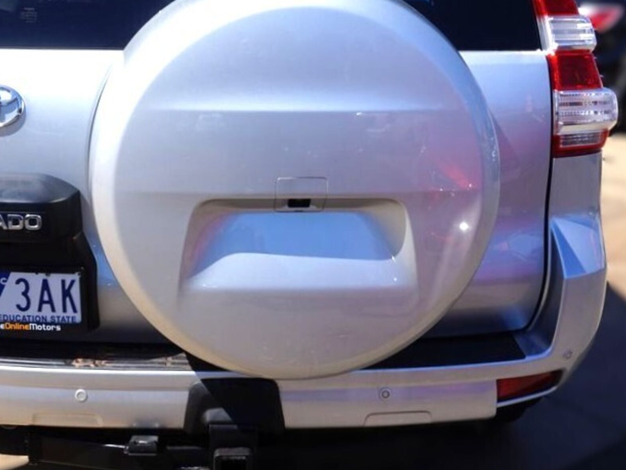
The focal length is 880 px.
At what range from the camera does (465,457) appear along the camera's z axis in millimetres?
3284

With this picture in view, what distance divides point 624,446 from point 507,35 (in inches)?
73.4

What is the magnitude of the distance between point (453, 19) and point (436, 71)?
35 cm

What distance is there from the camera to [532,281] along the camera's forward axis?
88.1 inches

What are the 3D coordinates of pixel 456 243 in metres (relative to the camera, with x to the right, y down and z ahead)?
(0.31, 0.02, 1.95)

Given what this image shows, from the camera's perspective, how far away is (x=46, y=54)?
200 centimetres

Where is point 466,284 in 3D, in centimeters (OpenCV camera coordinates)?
(35, 11, 203)

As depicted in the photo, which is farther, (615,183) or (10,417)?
(615,183)

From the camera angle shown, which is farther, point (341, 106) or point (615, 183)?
point (615, 183)

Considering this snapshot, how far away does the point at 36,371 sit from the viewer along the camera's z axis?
6.65ft

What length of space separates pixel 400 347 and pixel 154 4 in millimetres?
1000

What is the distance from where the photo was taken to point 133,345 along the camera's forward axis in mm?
2128

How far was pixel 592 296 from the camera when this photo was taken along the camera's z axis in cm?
225

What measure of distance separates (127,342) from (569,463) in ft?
6.08

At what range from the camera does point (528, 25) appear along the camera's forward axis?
2.22m

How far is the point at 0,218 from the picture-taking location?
6.33 feet

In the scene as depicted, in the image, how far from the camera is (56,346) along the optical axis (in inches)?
82.4

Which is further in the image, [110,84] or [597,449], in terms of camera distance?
[597,449]

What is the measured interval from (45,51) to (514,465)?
221 cm

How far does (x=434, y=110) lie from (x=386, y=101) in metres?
0.11

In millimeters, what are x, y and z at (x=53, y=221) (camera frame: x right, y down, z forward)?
(-578, -30, 1935)

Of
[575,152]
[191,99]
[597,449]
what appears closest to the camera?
[191,99]

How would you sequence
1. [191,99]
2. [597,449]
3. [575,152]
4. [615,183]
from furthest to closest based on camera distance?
[615,183], [597,449], [575,152], [191,99]
